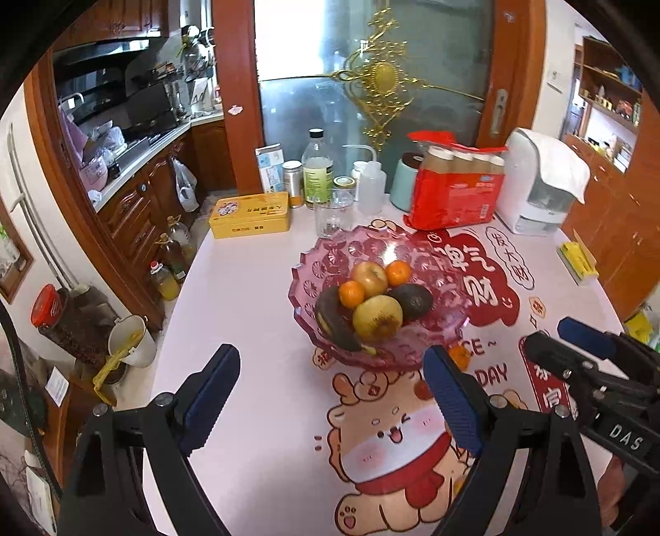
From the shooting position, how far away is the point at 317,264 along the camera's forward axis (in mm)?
423

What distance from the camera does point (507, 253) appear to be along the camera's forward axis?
0.53 m

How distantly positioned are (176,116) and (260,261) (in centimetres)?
195.1

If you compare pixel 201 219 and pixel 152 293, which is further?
pixel 201 219

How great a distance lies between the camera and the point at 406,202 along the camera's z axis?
0.59 m

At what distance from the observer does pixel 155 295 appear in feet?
3.99

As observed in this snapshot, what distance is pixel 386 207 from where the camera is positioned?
24.94 inches

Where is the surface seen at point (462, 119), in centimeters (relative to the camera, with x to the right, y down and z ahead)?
(37.5, -44.9, 53.2)

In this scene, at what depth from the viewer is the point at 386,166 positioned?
0.64m

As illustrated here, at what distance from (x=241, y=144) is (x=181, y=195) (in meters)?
1.18

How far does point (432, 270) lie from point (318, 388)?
0.899 feet

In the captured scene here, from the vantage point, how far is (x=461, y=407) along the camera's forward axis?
0.07m

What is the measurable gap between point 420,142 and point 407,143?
0.19 metres

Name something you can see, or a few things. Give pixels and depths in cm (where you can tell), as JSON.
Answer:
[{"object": "dark banana", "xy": [336, 326], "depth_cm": 32.5}, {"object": "pear", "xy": [378, 318], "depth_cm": 33.6}, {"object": "pink glass fruit bowl", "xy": [314, 264]}, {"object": "avocado", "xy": [413, 301], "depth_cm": 36.7}, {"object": "apple", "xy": [370, 278], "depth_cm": 39.1}, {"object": "white appliance", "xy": [540, 182]}]

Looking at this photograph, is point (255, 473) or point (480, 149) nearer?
point (255, 473)

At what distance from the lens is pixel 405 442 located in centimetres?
27.9

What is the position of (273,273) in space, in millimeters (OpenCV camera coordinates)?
(-105, -11, 478)

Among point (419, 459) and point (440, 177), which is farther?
point (440, 177)
